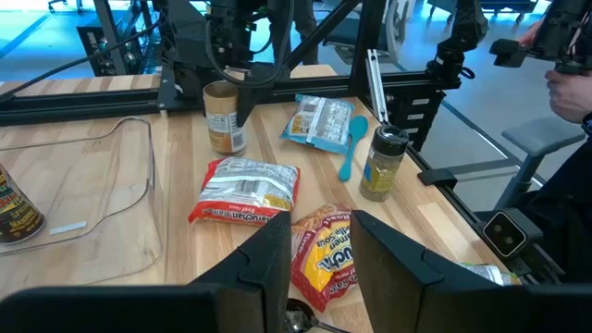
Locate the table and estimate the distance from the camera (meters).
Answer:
[180,185], 0.442 meters

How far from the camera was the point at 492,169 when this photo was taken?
1801mm

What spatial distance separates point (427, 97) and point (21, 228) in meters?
0.78

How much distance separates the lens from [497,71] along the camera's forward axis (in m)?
2.97

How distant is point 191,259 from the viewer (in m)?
0.35

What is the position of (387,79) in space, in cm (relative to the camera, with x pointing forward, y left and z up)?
(71.6, -21.4, 21.7)

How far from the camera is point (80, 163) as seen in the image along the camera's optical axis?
1.523ft

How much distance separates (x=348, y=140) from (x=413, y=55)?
113.56 inches

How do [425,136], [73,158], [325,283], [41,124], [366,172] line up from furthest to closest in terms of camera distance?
1. [425,136]
2. [41,124]
3. [73,158]
4. [366,172]
5. [325,283]

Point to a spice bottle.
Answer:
(382, 162)

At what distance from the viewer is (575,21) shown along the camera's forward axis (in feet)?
1.34

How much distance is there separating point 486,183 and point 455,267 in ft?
6.38

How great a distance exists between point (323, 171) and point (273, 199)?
0.436ft

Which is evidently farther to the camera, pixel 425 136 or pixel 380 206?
pixel 425 136

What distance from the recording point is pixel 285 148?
523 millimetres

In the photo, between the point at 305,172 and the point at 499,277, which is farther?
the point at 305,172

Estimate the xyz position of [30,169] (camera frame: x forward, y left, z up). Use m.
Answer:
(0.447, 0.404, 0.000)

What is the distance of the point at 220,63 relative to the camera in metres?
0.41

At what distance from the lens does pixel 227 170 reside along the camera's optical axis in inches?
16.27
